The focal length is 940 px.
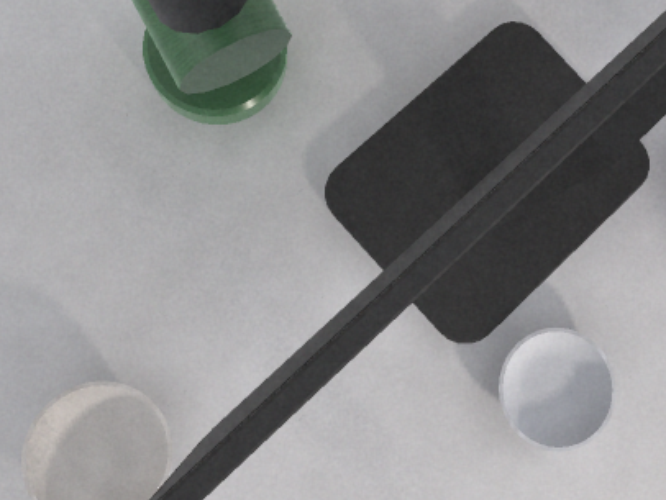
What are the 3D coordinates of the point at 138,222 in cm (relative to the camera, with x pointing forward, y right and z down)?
(70.3, -14.2, -2.1)

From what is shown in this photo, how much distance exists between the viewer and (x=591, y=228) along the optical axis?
0.709 m

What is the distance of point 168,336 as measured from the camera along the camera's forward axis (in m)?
0.696

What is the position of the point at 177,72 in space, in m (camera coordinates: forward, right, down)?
(0.577, -0.095, -0.109)

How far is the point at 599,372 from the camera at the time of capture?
2.286 ft

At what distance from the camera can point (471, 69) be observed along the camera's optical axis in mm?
716

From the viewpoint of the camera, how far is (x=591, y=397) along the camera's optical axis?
70.0cm

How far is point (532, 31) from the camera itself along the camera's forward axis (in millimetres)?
722

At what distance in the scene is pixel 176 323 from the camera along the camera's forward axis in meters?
0.697

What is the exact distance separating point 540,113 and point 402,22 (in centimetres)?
13.1

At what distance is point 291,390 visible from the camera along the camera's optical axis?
0.907ft
